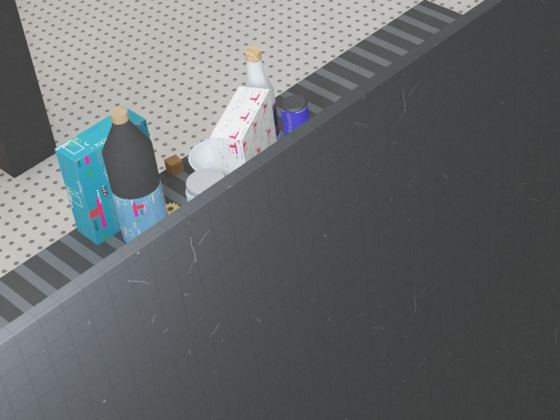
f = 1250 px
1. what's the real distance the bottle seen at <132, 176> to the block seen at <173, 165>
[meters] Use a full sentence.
Measured point to point, the bottle seen at <132, 176> and the block seen at <173, 165> are 0.3 metres apart.
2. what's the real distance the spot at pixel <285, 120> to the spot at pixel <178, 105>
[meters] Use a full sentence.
Measured point to point, the spot at pixel <285, 120> and the spot at pixel <178, 105> are 1.8 metres apart.
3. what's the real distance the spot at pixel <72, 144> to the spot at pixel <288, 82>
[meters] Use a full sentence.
Measured point to point, the spot at pixel <72, 144> and the spot at pixel <288, 82> are 2.0 metres apart.
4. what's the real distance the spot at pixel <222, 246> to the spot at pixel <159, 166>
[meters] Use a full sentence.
Measured point to point, the spot at pixel <222, 246> and the spot at pixel <159, 166> are 2.4 metres apart.
